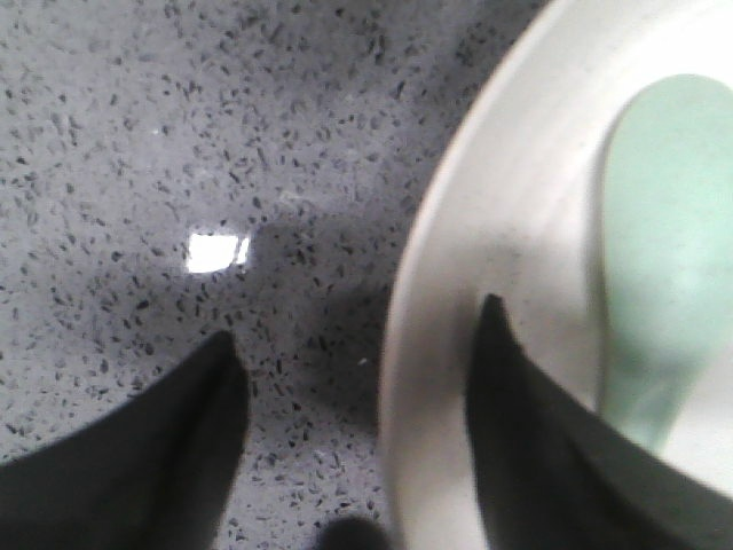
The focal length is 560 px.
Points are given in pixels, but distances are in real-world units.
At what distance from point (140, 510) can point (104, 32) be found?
105mm

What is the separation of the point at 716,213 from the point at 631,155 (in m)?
0.021

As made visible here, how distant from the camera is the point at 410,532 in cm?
12.8

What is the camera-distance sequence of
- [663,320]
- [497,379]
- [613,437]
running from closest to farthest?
[613,437] < [497,379] < [663,320]

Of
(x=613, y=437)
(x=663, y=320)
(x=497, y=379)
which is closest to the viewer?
(x=613, y=437)

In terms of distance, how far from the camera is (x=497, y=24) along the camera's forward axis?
0.126m

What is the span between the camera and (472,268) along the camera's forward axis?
12.2cm

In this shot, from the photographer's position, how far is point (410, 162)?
0.431 ft

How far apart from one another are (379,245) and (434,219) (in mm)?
24

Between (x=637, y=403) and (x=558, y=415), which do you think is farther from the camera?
(x=637, y=403)

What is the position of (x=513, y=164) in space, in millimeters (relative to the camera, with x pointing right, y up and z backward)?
(31, 18, -117)

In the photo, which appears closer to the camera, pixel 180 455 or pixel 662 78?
pixel 180 455

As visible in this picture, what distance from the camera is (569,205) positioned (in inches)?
5.04

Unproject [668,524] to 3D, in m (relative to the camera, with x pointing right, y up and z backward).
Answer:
(0.033, -0.030, -0.062)

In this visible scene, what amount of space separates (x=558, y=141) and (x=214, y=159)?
0.077 m

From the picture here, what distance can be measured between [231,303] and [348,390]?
3.6 centimetres

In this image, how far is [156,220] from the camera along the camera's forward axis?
13.5 centimetres

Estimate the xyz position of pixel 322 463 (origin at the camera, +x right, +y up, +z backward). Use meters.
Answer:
(-0.011, -0.054, -0.143)

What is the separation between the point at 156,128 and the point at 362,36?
0.172 feet

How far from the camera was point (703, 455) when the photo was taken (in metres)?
0.137

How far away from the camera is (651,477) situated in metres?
0.071

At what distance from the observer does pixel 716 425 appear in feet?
0.444

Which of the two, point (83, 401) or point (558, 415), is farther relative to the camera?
point (83, 401)
